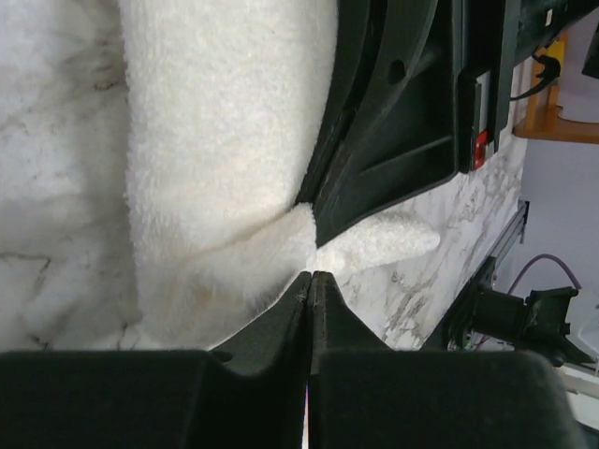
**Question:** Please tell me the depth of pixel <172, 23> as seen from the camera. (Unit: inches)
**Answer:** approx. 4.6 inches

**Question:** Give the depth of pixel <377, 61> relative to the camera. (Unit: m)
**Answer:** approx. 0.162 meters

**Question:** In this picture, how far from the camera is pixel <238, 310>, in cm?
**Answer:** approx. 14.0 centimeters

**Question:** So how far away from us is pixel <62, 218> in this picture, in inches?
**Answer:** approx. 4.8 inches

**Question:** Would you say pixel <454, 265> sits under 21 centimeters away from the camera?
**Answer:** no

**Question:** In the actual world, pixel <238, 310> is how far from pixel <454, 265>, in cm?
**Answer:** approx. 37.0 centimeters

